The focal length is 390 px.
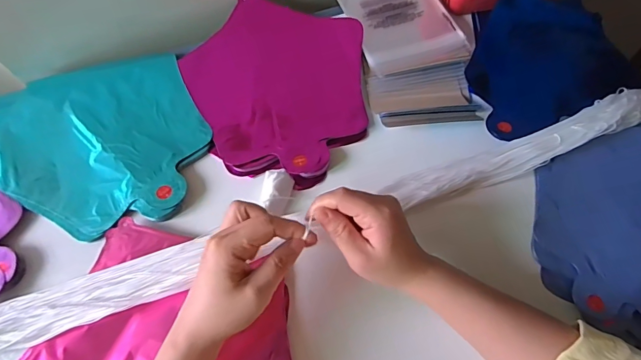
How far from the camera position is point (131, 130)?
0.463 meters

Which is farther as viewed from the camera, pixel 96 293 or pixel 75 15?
pixel 75 15

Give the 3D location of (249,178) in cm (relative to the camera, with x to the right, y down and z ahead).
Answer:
(-7.6, -0.2, 44.0)

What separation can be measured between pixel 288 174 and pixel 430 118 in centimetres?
18.0

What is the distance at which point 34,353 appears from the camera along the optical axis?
0.372 m

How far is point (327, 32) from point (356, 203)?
0.296 m

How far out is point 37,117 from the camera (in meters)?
0.477

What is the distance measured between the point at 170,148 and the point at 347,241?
24.6cm

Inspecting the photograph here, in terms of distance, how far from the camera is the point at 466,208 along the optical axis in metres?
0.416

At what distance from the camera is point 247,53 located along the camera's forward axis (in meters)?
0.506

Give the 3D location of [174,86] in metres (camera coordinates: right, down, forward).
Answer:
(-0.173, -0.111, 0.487)

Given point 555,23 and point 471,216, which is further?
point 555,23

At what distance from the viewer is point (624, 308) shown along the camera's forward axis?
361mm

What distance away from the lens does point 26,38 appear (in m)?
0.526

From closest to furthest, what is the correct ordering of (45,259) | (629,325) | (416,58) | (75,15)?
(629,325) → (45,259) → (416,58) → (75,15)

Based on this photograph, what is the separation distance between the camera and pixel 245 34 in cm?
51.7

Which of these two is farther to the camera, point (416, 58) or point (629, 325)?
point (416, 58)

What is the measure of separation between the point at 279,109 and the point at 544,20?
1.220 ft

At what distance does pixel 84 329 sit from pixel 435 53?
1.561 feet

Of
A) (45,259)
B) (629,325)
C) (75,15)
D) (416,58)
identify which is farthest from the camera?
(75,15)

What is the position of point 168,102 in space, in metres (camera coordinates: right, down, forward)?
(-0.177, -0.091, 0.479)

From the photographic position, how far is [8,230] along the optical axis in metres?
0.422

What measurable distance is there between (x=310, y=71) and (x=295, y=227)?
0.848 ft
